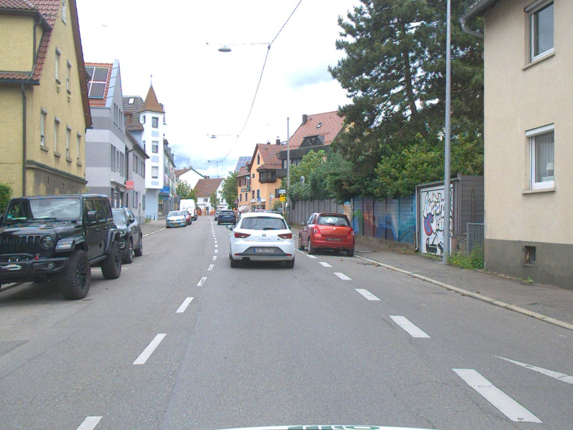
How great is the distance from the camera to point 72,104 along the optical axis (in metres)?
28.4

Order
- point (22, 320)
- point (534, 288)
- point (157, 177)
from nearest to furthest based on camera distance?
1. point (22, 320)
2. point (534, 288)
3. point (157, 177)

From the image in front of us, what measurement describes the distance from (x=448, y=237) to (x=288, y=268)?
5373 millimetres

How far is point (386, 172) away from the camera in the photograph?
22142mm

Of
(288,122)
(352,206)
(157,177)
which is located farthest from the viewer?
(157,177)

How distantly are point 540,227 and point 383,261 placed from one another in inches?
244

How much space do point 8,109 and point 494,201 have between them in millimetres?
17579

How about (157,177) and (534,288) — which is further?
(157,177)

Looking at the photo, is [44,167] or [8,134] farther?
[44,167]

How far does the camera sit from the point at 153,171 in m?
73.9

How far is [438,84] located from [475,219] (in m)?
6.98

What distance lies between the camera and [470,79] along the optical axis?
22115 millimetres

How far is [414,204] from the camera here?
21314 mm

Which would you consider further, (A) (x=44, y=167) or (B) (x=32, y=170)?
(A) (x=44, y=167)

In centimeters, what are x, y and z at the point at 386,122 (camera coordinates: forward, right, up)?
(2433, 423, 374)

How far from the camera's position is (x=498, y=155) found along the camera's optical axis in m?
15.0

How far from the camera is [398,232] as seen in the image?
23144 millimetres

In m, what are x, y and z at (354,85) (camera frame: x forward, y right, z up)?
(22.59, 2.65, 4.82)

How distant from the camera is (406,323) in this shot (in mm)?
8226

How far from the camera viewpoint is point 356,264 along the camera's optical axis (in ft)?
57.5

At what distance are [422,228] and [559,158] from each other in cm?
854

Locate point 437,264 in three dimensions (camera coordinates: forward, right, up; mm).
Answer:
(17297, 4538, -1410)

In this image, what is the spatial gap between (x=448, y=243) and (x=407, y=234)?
185 inches
